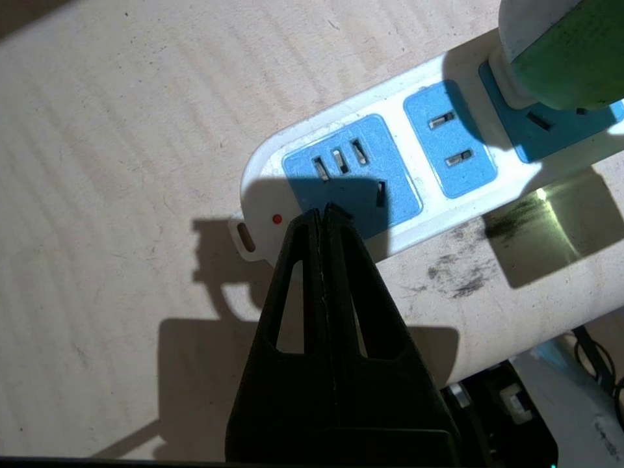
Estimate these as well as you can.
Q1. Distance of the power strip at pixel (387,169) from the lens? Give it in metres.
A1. Its depth is about 0.137 m.

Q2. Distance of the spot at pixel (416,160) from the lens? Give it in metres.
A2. Its depth is about 0.137 m.

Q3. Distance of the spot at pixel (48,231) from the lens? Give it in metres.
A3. Its depth is about 0.171 m.

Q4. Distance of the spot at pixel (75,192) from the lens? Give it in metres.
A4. Its depth is about 0.172 m.

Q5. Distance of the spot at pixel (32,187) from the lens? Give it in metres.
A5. Its depth is about 0.171 m.

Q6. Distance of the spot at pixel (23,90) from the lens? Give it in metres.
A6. Its depth is about 0.172 m.

